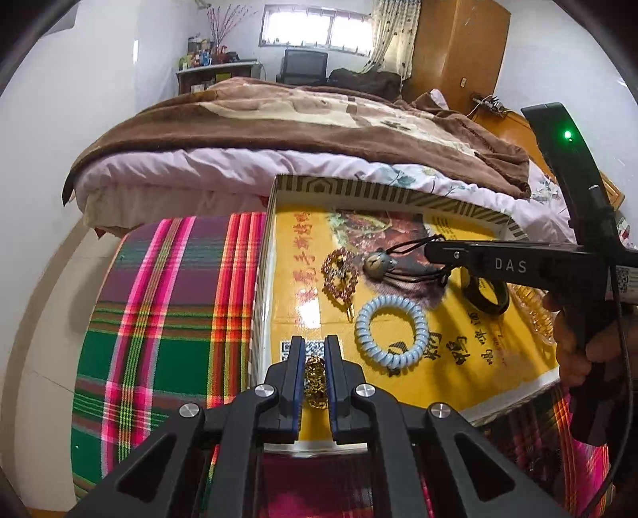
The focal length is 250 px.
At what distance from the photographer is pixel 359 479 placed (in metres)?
0.10

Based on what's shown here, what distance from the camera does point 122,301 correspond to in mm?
149

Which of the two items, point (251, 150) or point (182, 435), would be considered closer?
point (182, 435)

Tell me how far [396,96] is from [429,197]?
2366 mm

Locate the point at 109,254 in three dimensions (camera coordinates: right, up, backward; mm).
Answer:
(-922, 109, -800)

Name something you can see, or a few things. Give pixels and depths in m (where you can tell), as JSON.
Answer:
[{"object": "yellow printed box lid", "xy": [471, 351], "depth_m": 0.156}, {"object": "gold chain", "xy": [316, 381]}, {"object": "bell", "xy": [379, 261], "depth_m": 0.188}, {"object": "dark bangle", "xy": [489, 297]}, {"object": "pink beaded hair clip", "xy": [339, 275], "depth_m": 0.189}, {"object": "light blue coil hair tie", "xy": [393, 325]}]

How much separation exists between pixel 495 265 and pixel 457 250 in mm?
58

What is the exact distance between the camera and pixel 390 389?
13.5 centimetres

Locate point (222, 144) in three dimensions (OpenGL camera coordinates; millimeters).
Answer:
(-199, 285, -436)

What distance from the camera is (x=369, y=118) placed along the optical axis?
83.6 centimetres

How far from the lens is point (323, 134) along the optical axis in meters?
0.56

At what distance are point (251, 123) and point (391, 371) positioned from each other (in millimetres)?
667

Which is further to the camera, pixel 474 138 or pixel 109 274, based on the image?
pixel 474 138

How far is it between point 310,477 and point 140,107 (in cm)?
204.3

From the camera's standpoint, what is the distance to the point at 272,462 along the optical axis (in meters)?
0.10

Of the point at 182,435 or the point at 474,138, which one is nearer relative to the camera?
the point at 182,435

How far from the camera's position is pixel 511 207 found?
0.54 metres

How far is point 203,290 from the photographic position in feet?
0.55
